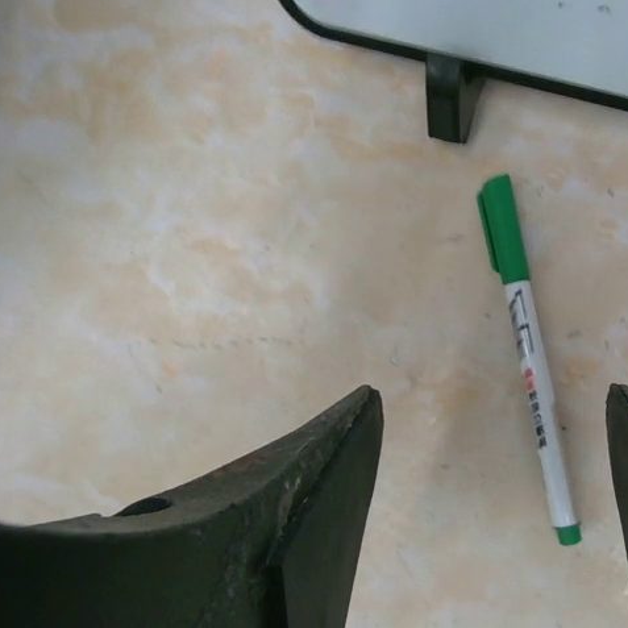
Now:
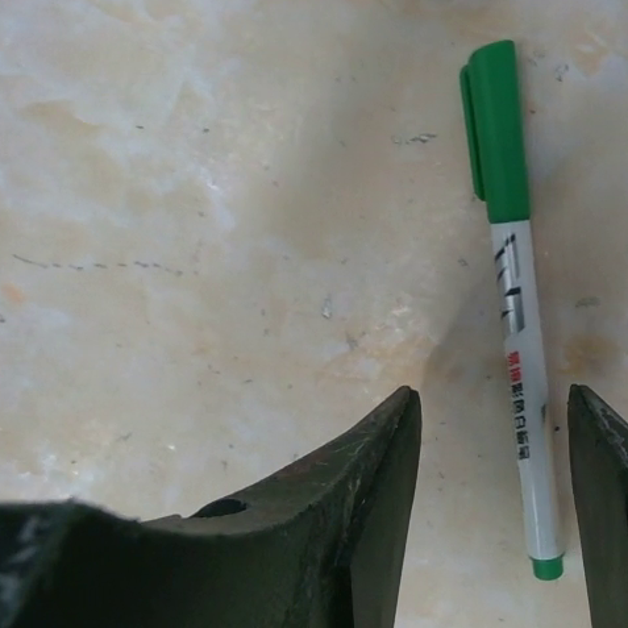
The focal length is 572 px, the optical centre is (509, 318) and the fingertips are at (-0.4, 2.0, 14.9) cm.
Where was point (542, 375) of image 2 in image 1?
[549, 384]
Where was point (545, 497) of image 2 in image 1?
[559, 473]
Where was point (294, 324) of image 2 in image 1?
[371, 371]
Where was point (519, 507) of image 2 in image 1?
[543, 491]
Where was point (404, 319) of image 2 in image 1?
[449, 359]
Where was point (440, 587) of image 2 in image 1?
[488, 571]
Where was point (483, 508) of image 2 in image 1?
[516, 498]
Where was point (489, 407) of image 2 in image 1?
[514, 417]
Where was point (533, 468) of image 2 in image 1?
[549, 452]
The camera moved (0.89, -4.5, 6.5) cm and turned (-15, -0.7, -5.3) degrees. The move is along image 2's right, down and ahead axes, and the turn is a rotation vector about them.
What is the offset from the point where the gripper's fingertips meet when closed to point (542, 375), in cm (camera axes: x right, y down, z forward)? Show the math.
Same point in image 1: (549, 384)
Lens distortion: small
Without the rotation = (549, 384) rotated by (15, 0.7, 5.3) degrees = (557, 237)
Disparity in y = 237 - 375 = -138 px
Pixels from centre = 237 - 318 = -81 px
Depth = (focal length × move down - pixels from centre × move ahead) / disparity = (572 × (-4.5) - (-81) × 6.5) / (-138) = (-2574 - (-526.5)) / (-138) = -2047.5 / (-138) = 14.8 cm
Right of the camera = (x - centre x) × depth / focal length = (542 - 509) × 14.8 / 572 = 0.9 cm
Down from the camera = (y - centre y) × depth / focal length = (375 - 318) × 14.8 / 572 = 1.5 cm
Offset = (right, down, depth) - fingertips = (0.9, 1.5, 14.8) - (-0.4, 2.0, 14.9) = (1.3, -0.5, -0.1) cm
Between the fingers? yes
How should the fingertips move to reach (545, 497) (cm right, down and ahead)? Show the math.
Same point in image 1: (559, 473)
Lens distortion: small
Without the rotation = (559, 473) rotated by (15, 0.7, 5.3) degrees = (557, 324)
Disparity in y = 324 - 497 = -173 px
Pixels from centre = 324 - 318 = 6 px
Depth = (focal length × move down - pixels from centre × move ahead) / disparity = (572 × (-4.5) - 6 × 6.5) / (-173) = (-2574 - 39) / (-173) = -2613 / (-173) = 15.1 cm
Right of the camera = (x - centre x) × depth / focal length = (545 - 509) × 15.1 / 572 = 1.0 cm
Down from the camera = (y - centre y) × depth / focal length = (497 - 318) × 15.1 / 572 = 4.7 cm
Offset = (right, down, depth) - fingertips = (1.0, 4.7, 15.1) - (-0.4, 2.0, 14.9) = (1.4, 2.7, 0.2) cm
Between the fingers? no
